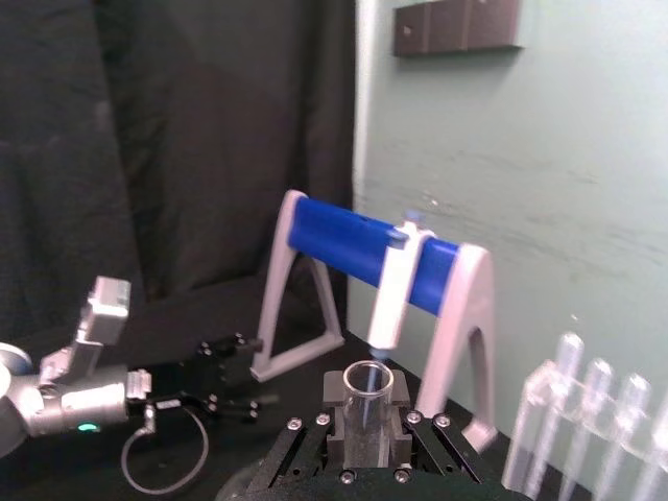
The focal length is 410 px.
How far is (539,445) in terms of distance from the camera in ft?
1.17

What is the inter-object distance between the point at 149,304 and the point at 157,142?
31.9 cm

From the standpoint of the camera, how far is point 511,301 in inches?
31.41

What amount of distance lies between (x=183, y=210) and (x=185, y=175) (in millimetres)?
69

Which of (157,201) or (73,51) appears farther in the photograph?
(157,201)

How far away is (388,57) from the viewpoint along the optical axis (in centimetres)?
89.3

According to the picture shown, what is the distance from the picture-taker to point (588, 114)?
0.63m

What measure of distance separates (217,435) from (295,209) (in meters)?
0.31

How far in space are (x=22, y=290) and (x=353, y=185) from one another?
0.71 m

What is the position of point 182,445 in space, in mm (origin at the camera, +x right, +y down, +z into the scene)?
(-184, 236, 497)

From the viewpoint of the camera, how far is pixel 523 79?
27.09 inches

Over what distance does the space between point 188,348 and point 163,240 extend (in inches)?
9.45

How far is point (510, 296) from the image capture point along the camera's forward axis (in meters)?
0.80

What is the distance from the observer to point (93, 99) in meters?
0.67

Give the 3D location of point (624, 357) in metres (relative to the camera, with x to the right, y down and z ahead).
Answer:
(0.474, 0.173, 0.662)

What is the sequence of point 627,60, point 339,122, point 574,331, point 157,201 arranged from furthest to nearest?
point 339,122 > point 157,201 > point 574,331 > point 627,60

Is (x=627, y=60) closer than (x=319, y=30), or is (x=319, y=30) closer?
(x=627, y=60)

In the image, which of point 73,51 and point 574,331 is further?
point 574,331

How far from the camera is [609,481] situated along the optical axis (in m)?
0.32

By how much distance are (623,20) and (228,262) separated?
803 mm

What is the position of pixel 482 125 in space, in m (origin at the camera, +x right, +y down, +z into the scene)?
(0.279, -0.235, 0.763)

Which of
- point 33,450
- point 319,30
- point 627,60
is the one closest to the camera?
point 33,450

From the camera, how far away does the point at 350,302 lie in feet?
3.95
